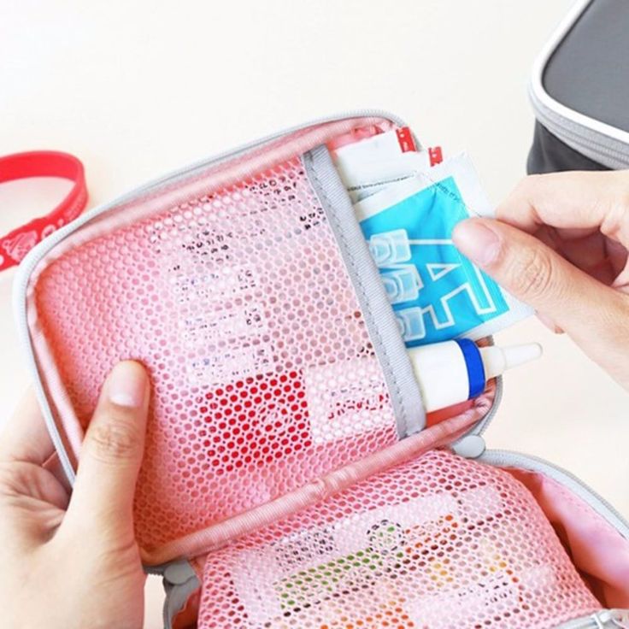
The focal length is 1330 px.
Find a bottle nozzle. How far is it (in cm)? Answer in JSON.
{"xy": [508, 357], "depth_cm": 42.3}
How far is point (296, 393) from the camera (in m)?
0.40
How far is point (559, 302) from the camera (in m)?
0.41
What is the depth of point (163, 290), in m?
0.39
